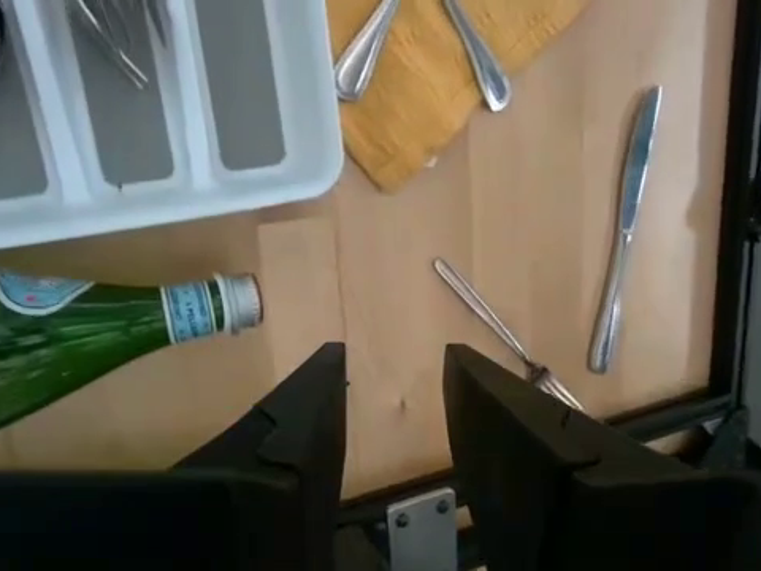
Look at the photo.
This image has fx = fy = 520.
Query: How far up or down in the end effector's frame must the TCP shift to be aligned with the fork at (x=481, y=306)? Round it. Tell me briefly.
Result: Move the gripper 0.08m down.
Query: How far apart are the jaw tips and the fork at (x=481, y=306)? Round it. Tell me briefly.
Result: Close to 0.26m.
